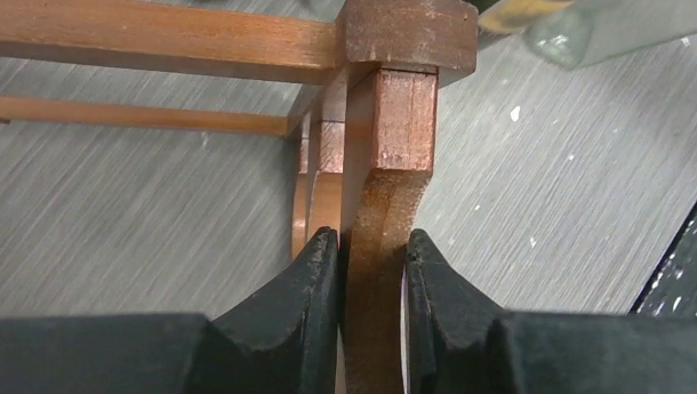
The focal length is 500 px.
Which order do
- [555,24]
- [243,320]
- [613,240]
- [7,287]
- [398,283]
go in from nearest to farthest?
1. [243,320]
2. [398,283]
3. [7,287]
4. [555,24]
5. [613,240]

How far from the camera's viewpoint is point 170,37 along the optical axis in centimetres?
11.6

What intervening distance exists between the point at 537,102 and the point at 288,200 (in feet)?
0.71

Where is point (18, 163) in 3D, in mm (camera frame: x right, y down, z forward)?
(-214, -22, 333)

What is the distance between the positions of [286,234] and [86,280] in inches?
5.35

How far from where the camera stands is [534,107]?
0.40 meters

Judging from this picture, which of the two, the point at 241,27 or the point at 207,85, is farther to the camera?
the point at 207,85

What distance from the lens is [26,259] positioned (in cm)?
33.7

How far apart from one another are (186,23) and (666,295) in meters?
0.47

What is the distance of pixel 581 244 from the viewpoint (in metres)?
0.41

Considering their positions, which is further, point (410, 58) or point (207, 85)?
point (207, 85)

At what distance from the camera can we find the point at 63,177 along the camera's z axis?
33.8 centimetres

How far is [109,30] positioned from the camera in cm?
11.4

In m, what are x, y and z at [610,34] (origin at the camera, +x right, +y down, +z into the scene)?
(0.189, -0.117, 0.338)

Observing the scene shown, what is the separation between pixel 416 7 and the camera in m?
0.10

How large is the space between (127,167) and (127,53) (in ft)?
0.82

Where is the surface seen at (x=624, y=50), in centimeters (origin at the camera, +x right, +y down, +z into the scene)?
(19.8, -10.5, 33.6)

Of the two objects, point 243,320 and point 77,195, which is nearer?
point 243,320

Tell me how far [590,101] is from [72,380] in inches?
17.51

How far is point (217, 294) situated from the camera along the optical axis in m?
0.36

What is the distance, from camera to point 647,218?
42.0 centimetres

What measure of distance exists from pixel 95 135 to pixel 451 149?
256 millimetres

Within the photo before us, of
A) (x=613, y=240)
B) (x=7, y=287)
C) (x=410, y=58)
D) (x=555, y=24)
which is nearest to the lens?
(x=410, y=58)
